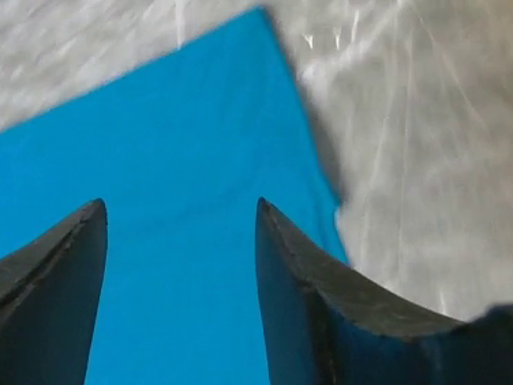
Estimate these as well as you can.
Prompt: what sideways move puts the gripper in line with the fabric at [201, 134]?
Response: 0.006 m to the right

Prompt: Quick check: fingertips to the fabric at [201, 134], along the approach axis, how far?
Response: 0.123 m

